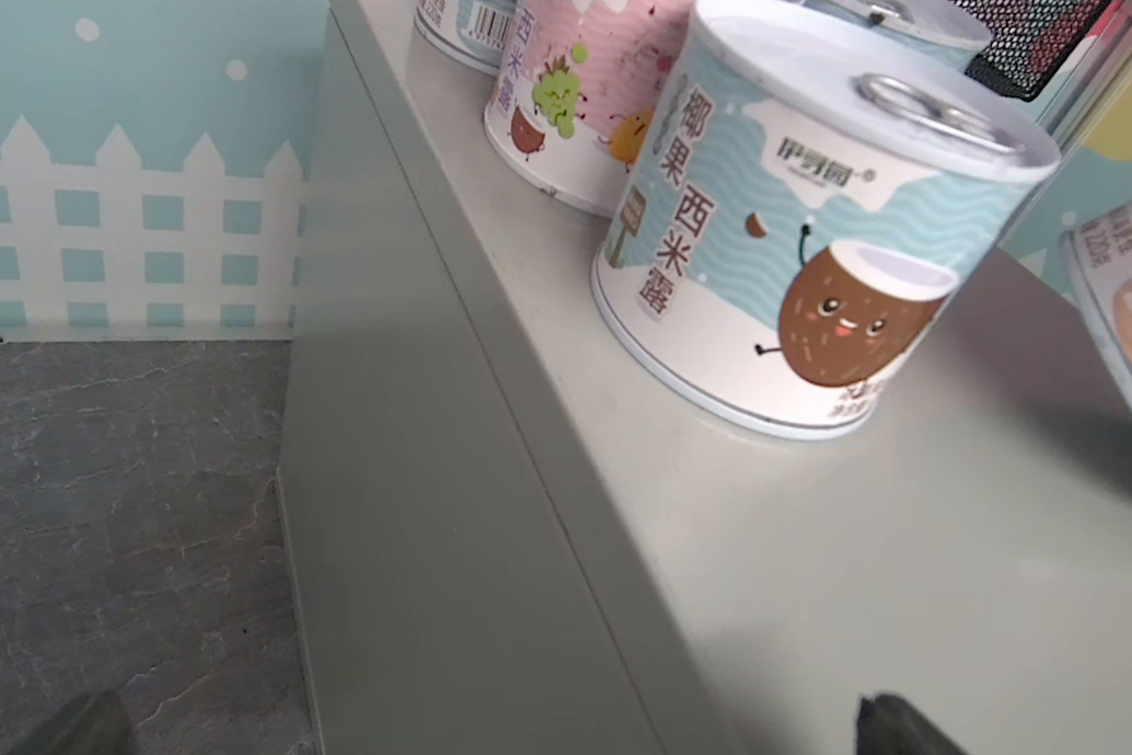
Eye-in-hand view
Would a ruler show the can as wider than 90 millimetres? Answer yes or no. -> No.
Figure out the length of the can. In mm, please. -> 94
Straight-line distance, the can at (786, 231) to the counter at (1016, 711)? In mm, please. -> 83
